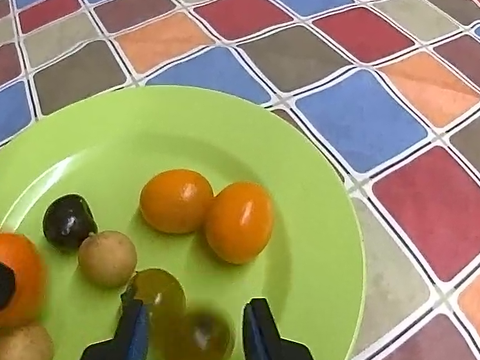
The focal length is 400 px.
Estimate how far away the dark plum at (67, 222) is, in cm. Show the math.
True size ≈ 2.7 cm
Endpoints: (48, 241), (87, 203)
Apparent size = sqrt((87 - 48)^2 + (241 - 203)^2) = 54 px
Distance = focal length * true size / apparent size = 400 * 2.7 / 54 = 20.0 cm
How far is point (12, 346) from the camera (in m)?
0.147
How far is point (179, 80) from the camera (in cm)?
26.8
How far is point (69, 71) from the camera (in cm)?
29.4
